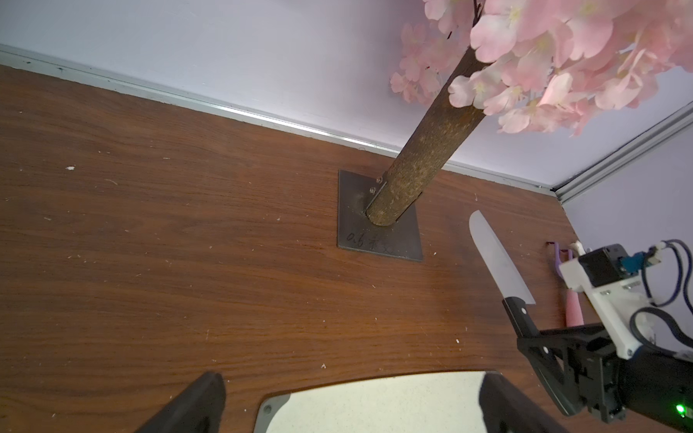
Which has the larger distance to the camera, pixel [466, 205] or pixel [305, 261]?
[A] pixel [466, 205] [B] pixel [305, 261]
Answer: A
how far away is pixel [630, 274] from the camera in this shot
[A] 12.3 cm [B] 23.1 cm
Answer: B
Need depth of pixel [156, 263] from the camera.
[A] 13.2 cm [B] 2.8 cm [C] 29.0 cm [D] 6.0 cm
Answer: C
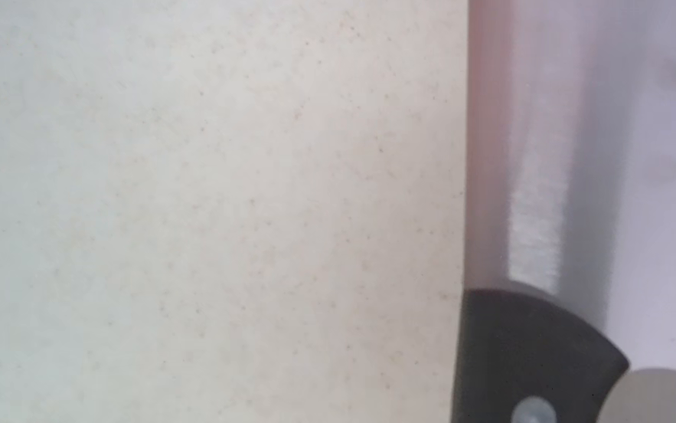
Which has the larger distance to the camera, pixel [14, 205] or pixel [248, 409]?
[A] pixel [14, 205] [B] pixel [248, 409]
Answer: A
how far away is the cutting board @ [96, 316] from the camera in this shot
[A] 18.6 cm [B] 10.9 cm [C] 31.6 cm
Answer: A
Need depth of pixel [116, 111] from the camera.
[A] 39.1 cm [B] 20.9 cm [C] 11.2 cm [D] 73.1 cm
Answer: B
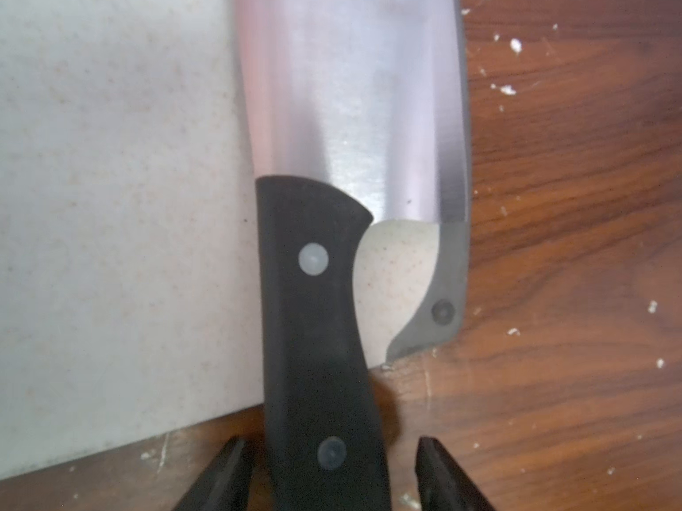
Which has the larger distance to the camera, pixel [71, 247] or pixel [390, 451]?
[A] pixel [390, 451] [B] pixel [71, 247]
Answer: A
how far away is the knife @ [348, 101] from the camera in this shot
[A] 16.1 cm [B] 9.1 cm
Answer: B
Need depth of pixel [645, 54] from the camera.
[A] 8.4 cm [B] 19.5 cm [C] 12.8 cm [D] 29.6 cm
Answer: C
